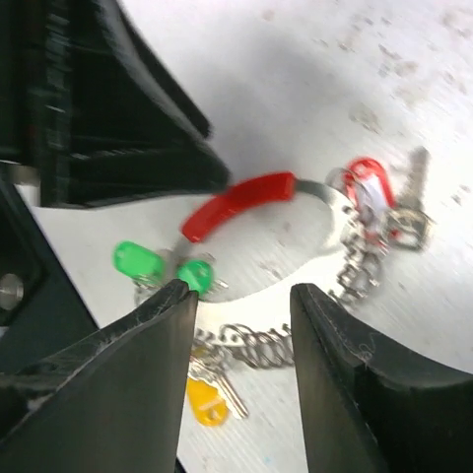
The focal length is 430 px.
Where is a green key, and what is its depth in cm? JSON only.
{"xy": [137, 261], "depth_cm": 29.1}
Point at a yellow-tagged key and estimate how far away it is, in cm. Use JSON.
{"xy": [207, 403], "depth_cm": 26.1}
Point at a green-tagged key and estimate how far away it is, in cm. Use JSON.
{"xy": [195, 271], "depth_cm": 27.4}
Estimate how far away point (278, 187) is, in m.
0.25
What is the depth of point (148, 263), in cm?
28.8
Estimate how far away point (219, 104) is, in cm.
28.4
